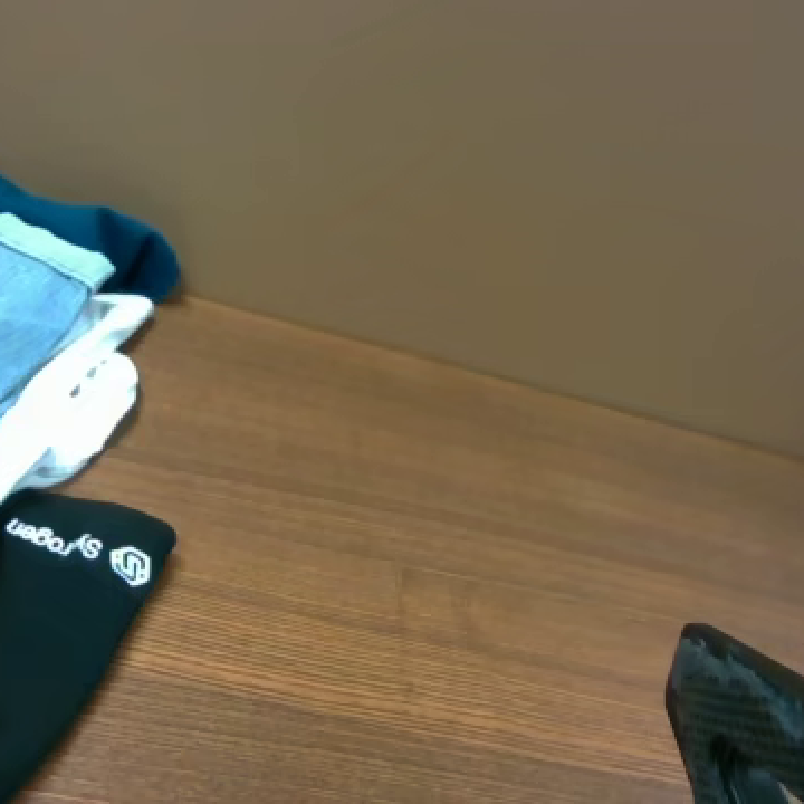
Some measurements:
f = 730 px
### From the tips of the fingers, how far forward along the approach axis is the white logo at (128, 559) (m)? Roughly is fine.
About 0.18m along the axis.

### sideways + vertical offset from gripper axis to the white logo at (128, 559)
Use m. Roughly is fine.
Go 0.09m to the left and 0.13m down.

